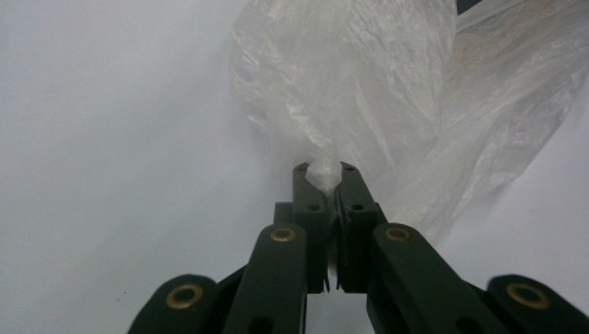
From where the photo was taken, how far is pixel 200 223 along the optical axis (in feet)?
0.447

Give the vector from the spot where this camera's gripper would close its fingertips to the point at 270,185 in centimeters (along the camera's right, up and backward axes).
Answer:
(-2.2, -0.2, -3.4)

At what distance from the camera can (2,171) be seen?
137 mm

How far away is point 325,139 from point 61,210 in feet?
0.394

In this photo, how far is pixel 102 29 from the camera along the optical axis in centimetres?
18.0

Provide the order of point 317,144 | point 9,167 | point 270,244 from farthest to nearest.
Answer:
point 9,167 > point 317,144 > point 270,244

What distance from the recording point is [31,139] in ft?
0.477

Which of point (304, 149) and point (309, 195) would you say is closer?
point (309, 195)

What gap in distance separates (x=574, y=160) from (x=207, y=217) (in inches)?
8.09

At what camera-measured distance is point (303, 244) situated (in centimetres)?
6.8

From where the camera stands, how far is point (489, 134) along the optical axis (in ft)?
0.551

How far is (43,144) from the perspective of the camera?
0.476 feet

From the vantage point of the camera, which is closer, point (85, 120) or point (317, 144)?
point (317, 144)

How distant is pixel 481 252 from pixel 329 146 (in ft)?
0.318

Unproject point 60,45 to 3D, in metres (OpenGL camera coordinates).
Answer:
(-0.135, 0.070, -0.172)

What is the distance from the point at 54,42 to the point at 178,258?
149mm

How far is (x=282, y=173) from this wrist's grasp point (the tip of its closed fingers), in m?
0.026

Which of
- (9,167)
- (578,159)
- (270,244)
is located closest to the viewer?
(270,244)

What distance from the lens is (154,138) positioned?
0.153 m

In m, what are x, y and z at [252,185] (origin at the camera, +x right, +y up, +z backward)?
(-0.021, -0.009, -0.147)

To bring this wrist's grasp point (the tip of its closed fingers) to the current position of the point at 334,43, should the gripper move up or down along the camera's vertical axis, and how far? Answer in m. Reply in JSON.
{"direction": "up", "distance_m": 0.065}

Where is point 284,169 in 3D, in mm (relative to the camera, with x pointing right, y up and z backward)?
(-5, -1, -129)

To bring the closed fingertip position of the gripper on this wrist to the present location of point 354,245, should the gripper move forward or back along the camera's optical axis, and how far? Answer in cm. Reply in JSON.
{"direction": "back", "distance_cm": 3.6}

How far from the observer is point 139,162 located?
0.479 feet

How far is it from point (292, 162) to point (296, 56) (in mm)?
51

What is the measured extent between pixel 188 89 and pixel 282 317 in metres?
0.148

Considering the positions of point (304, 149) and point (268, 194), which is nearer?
point (304, 149)
